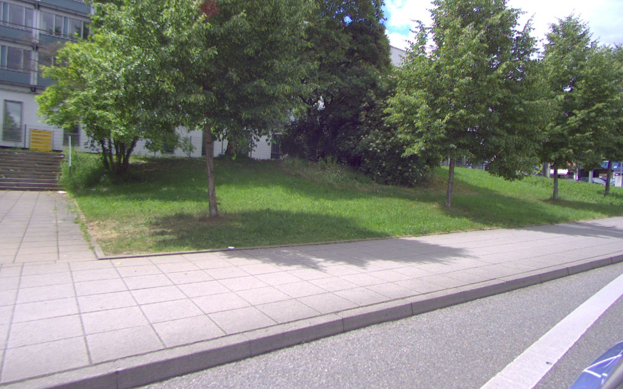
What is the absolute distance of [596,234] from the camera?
10.7m

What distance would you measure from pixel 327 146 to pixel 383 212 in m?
13.3

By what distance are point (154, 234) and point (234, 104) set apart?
3222mm

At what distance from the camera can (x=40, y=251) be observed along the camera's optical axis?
5.40 meters

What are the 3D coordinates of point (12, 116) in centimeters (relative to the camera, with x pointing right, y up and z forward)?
(-2193, 552, 2661)

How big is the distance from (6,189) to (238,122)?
12261 mm

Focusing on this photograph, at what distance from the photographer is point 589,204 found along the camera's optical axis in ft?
62.6

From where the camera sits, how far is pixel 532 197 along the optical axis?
19.9 metres

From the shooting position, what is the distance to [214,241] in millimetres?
6835

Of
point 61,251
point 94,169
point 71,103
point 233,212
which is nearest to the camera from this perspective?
point 61,251

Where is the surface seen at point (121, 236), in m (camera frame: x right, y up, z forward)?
(-3.36, -0.72, 6.57)

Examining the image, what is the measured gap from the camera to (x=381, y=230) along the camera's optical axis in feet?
29.7

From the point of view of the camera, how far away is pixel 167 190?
13.2 metres

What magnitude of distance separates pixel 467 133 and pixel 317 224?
7011mm

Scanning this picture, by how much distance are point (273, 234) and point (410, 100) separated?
7.78 meters

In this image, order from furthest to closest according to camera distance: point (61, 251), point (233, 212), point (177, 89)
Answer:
1. point (233, 212)
2. point (177, 89)
3. point (61, 251)

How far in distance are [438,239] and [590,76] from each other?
14.7 metres

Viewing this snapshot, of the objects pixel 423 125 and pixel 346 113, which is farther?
pixel 346 113

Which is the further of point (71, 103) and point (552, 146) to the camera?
point (552, 146)

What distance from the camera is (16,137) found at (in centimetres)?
2681

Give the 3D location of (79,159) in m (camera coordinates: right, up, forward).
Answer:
(-11.22, 1.61, 17.75)

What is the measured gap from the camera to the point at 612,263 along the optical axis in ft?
24.8

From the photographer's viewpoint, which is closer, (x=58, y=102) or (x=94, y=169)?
(x=58, y=102)
